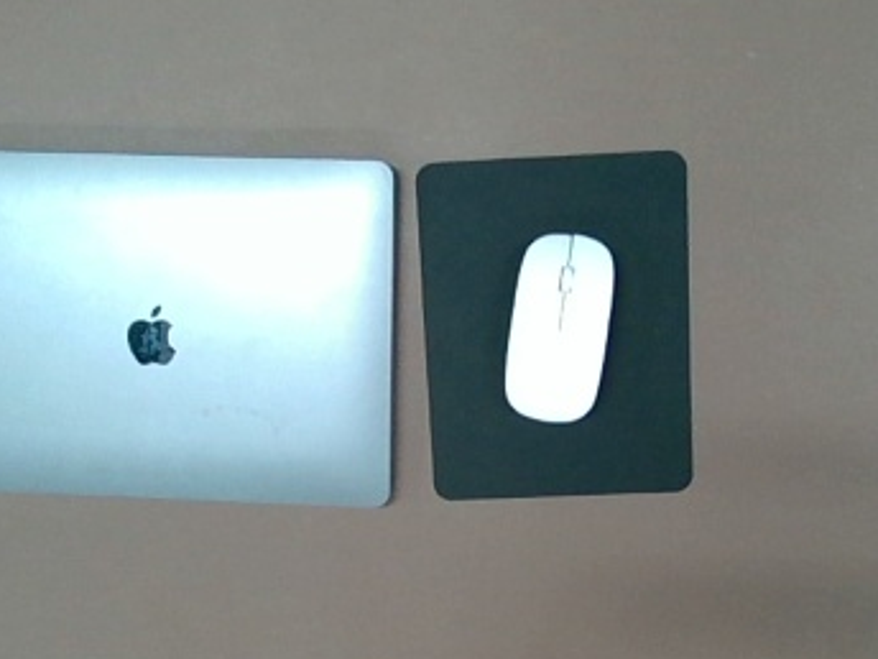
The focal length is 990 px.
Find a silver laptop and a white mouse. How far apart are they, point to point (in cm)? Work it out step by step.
Silver laptop: at (144, 325), depth ≈ 61.4 cm
White mouse: at (562, 287), depth ≈ 59.6 cm
Gap in the image plane ≈ 26.0 cm
Depth gap = 61.4 − 59.6 = 1.8 cm
Distance = √(gap in the image plane² + depth gap²) = √(26.0² + 1.8²) = 26.1 cm
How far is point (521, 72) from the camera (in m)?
0.589
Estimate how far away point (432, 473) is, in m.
0.633
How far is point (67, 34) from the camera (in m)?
0.592
